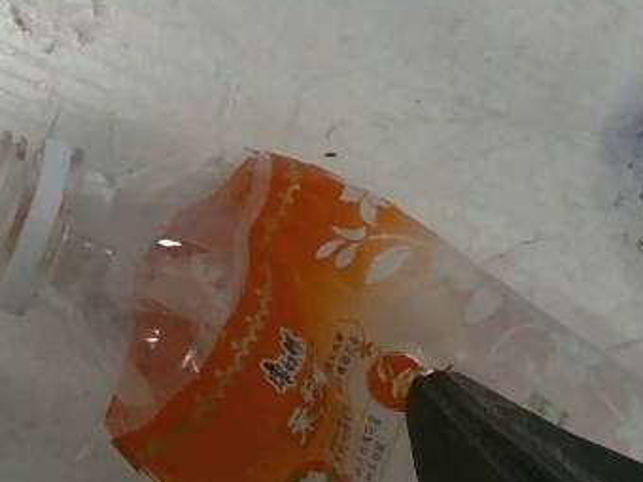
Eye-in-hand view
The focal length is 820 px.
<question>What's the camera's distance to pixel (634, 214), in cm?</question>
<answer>about 22.0 cm</answer>
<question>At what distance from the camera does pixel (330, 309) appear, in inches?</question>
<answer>about 5.6 in</answer>
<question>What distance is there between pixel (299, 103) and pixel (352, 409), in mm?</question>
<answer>about 73 mm</answer>
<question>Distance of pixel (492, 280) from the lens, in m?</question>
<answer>about 0.181 m</answer>
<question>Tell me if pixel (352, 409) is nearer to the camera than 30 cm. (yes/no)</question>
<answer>yes</answer>
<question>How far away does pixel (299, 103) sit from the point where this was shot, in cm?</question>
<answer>about 18.4 cm</answer>
